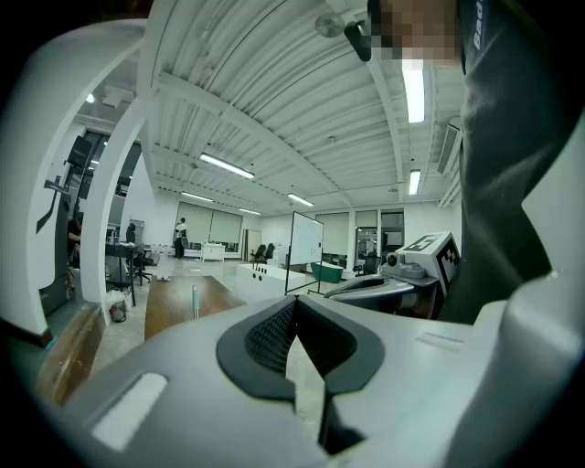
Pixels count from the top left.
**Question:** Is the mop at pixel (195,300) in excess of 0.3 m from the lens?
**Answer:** Yes.

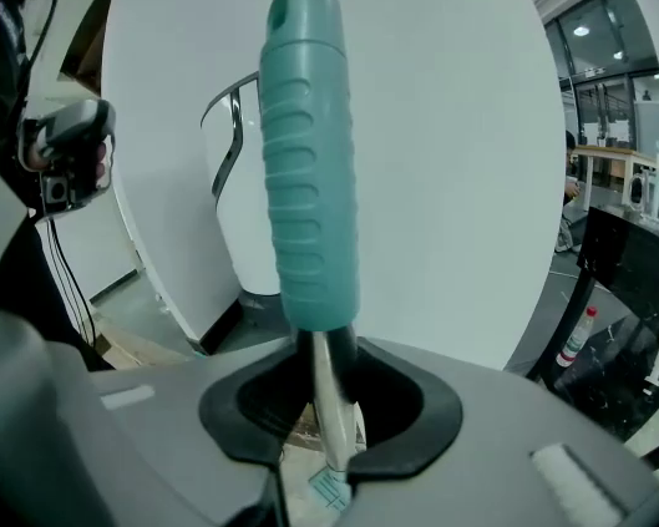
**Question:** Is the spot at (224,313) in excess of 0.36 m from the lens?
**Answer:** Yes.

